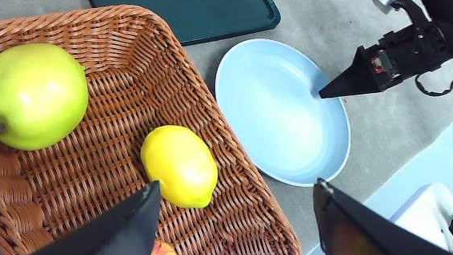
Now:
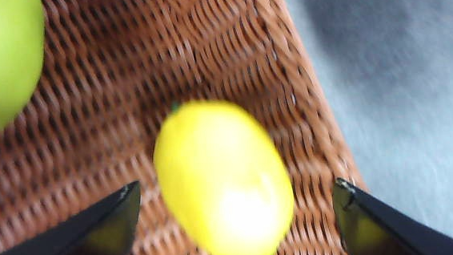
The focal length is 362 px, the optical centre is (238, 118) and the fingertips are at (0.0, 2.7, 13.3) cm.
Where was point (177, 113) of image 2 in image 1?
[154, 130]
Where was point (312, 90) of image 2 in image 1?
[221, 117]
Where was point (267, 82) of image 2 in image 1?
[198, 118]
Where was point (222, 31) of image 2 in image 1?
[172, 97]
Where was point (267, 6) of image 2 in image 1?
[195, 81]
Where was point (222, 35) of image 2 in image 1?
[172, 99]
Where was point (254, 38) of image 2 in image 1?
[189, 98]
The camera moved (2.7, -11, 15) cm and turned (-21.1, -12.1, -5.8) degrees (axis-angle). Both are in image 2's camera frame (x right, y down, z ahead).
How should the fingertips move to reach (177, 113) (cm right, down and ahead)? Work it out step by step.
Match in image 1: (154, 130)
Lens distortion: small
With the camera's turn undone = (154, 130) rotated by (21.1, 12.1, 5.8) degrees = (236, -12)
Parallax in y = -12 - 113 = -125 px
Pixels from centre = -12 - 118 = -130 px
Depth = (focal length * move down - pixels from centre * move ahead) / parallax = (362 * (-11) - (-130) * 15) / (-125) = (-3982 - (-1950)) / (-125) = -2032 / (-125) = 16.3 cm
Right of the camera = (x - centre x) * depth / focal length = (177 - 238) * 16.3 / 362 = -2.7 cm
Down from the camera = (y - centre y) * depth / focal length = (113 - 118) * 16.3 / 362 = -0.2 cm
Offset = (right, down, depth) - fingertips = (-2.7, -0.2, 16.3) - (0.0, 2.7, 13.3) = (-2.7, -2.9, 3.0) cm
Is that point where the fingertips would close? no
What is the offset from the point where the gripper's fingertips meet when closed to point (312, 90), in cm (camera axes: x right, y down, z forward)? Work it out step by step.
Match in image 1: (221, 117)
Lens distortion: small
With the camera's turn undone = (221, 117) rotated by (21.1, 12.1, 5.8) degrees = (308, -22)
Parallax in y = -22 - 90 = -112 px
Pixels from centre = -22 - 118 = -140 px
Depth = (focal length * move down - pixels from centre * move ahead) / parallax = (362 * (-11) - (-140) * 15) / (-112) = (-3982 - (-2100)) / (-112) = -1882 / (-112) = 16.8 cm
Right of the camera = (x - centre x) * depth / focal length = (312 - 238) * 16.8 / 362 = 3.4 cm
Down from the camera = (y - centre y) * depth / focal length = (90 - 118) * 16.8 / 362 = -1.3 cm
Offset = (right, down, depth) - fingertips = (3.4, -1.3, 16.8) - (0.0, 2.7, 13.3) = (3.4, -4.0, 3.5) cm
Is that point where the fingertips would close? no
